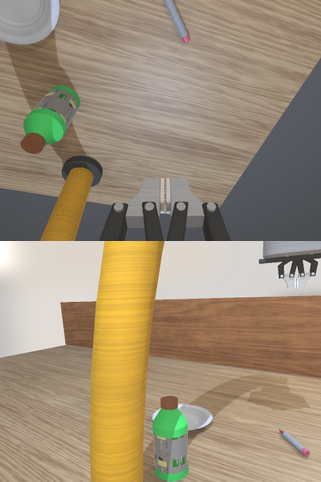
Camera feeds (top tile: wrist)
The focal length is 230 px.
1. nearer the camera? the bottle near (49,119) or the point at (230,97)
The bottle near (49,119) is nearer the lens.
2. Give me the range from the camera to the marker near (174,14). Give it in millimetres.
360 mm or so.
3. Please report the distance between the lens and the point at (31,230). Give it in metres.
1.895 m or so.
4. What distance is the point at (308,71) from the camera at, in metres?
The point at (308,71) sits about 0.424 m away.
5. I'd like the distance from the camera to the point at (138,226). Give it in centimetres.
Depth: 11.9 cm.
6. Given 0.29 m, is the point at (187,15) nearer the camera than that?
no
